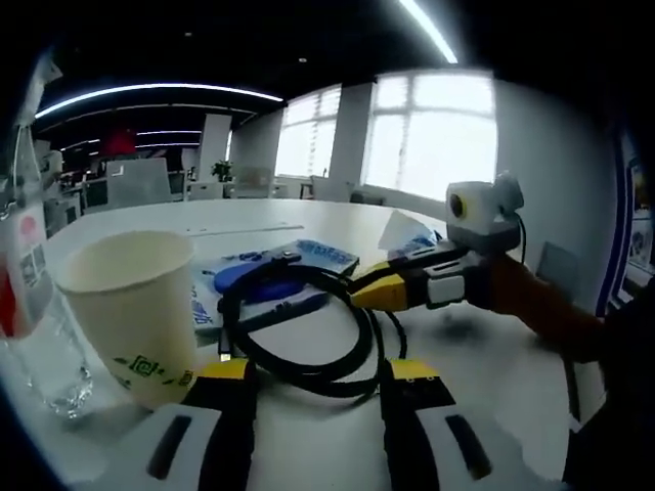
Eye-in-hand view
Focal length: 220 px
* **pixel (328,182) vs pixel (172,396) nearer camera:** pixel (172,396)
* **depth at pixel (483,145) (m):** 1.5
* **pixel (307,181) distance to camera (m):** 3.6
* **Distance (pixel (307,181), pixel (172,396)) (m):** 3.8
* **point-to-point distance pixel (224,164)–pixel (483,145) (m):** 3.7
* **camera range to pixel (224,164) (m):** 3.1
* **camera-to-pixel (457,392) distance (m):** 0.1
